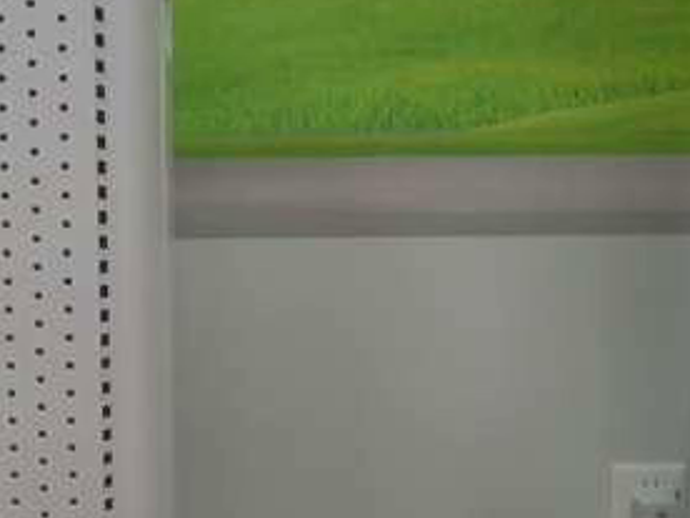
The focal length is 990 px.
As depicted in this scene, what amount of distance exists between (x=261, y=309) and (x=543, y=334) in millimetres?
309

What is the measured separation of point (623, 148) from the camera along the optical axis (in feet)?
3.61

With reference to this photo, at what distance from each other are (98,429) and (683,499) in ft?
2.58

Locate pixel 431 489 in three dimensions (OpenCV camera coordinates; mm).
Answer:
(96, 256, 1088)

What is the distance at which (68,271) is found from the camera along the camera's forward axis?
1.753 ft

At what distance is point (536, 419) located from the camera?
1098 mm

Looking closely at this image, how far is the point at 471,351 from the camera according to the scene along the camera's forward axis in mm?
1089

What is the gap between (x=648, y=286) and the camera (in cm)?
110.8

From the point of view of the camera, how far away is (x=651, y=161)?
1.10 m

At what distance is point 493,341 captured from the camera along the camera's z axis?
109.1 cm

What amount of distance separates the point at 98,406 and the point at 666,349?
753 mm

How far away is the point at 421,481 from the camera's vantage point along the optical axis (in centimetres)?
108.6

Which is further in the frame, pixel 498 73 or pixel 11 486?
pixel 498 73

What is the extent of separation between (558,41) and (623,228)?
20.9 cm

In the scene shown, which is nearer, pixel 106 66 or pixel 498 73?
pixel 106 66

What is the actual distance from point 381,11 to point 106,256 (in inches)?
23.91

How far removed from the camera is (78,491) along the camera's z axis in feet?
1.76

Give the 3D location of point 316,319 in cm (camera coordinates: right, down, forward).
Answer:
(-3.2, 6.6, 107.0)

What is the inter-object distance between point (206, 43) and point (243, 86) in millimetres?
58

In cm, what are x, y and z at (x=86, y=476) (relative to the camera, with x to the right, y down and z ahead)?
(-14.6, 12.3, 53.7)

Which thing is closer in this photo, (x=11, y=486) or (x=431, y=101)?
(x=11, y=486)
